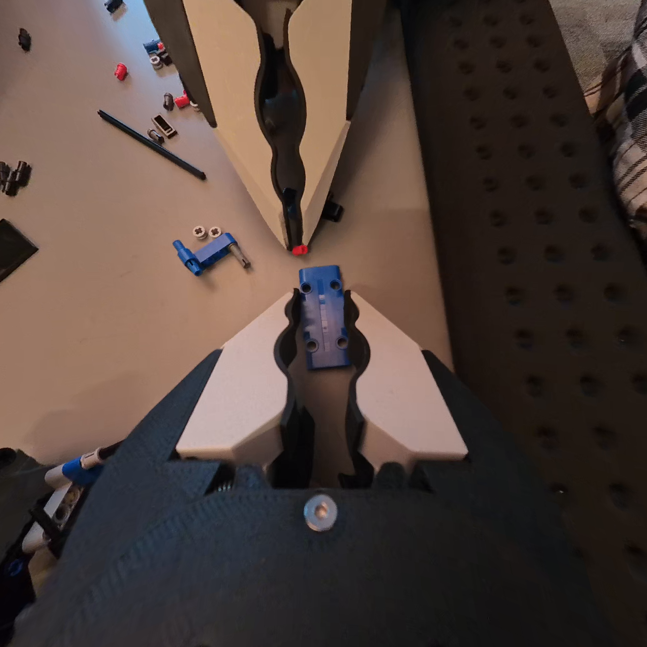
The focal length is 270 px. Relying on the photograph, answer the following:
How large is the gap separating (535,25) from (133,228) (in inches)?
11.33

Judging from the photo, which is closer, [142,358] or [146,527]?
[146,527]

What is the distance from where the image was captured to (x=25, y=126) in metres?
0.19

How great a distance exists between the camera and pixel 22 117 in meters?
0.19

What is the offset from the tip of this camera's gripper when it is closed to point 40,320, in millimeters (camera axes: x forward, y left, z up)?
(2, 160, -14)

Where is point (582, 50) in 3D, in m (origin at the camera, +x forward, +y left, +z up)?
(1.070, -1.021, 1.076)

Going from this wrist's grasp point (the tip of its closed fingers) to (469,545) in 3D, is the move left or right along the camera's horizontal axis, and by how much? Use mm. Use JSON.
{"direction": "right", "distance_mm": 24}

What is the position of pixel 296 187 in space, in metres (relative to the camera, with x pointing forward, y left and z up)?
(0.173, 0.017, 0.087)

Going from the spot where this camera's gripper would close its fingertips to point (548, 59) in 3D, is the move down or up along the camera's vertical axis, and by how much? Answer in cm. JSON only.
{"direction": "up", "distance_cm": 14.8}

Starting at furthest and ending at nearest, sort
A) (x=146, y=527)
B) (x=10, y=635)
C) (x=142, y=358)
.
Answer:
1. (x=142, y=358)
2. (x=10, y=635)
3. (x=146, y=527)

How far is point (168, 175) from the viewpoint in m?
0.18

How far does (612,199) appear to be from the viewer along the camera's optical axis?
0.14 m

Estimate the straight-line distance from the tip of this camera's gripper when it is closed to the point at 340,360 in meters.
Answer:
0.04

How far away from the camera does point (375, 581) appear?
4.1 centimetres

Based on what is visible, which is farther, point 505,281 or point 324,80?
point 505,281

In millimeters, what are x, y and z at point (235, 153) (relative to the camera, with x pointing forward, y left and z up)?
(124, 40, 77)

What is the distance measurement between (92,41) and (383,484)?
1.143 ft

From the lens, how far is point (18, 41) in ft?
0.69

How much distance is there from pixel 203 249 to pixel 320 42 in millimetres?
107

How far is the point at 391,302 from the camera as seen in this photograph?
15.3cm

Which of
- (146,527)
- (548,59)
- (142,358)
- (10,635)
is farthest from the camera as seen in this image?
(548,59)

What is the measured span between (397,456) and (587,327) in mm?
127

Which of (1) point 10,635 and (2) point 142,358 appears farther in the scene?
(2) point 142,358

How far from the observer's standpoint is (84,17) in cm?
21.5

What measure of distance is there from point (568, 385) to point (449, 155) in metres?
0.14

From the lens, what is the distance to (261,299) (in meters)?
0.15

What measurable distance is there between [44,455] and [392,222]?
0.734 feet
